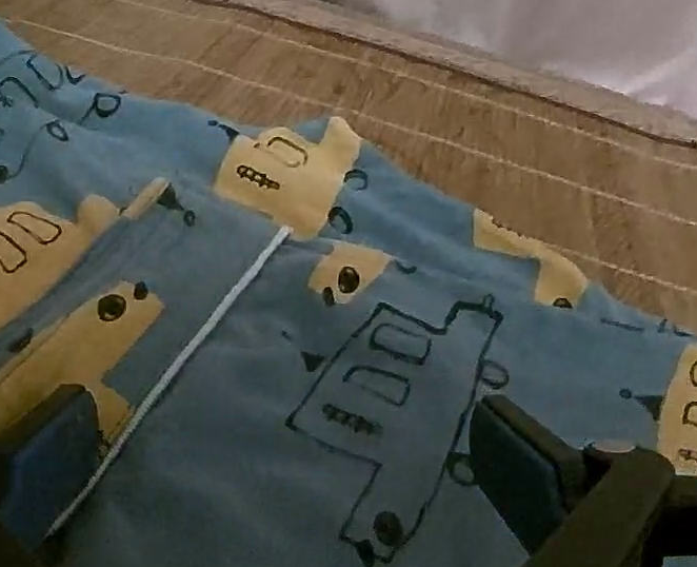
between point (x=612, y=528) and point (x=92, y=66) which is further from camera
Tell me briefly.
Point (x=92, y=66) is further.
How far back from the lens is point (x=338, y=140)? Tell me briefly.
It's about 11.9 in away.
So how far away from us is point (x=218, y=250) in this picture? Tell me briefly.
About 8.6 in from the camera.
Estimate depth: point (x=232, y=560). Tell me briefly.
Somewhere near 6.1 in.
i need the depth for point (x=253, y=422)
Tell me briefly.
Maybe 7.2 in.
Guess how far point (x=434, y=387) is from the lens. Tell me briefly.
It's 8.2 in away.
